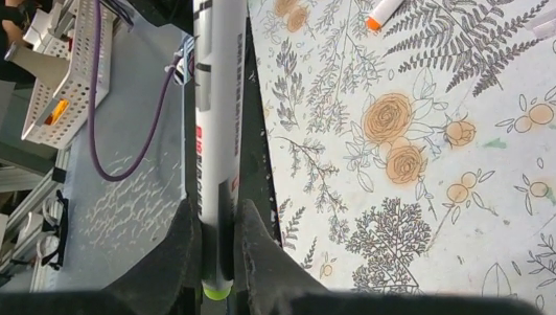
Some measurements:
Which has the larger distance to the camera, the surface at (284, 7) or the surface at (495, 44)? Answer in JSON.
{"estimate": "surface at (284, 7)"}
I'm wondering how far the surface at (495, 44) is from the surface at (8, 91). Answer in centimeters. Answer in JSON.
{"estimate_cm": 253.9}
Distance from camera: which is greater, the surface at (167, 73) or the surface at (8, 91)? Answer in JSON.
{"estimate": "surface at (8, 91)"}
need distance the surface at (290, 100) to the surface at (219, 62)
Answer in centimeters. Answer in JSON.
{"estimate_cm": 33.8}
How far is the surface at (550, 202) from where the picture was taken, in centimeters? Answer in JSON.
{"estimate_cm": 24.7}
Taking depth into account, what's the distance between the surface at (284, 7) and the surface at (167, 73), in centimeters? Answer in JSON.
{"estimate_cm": 21.8}
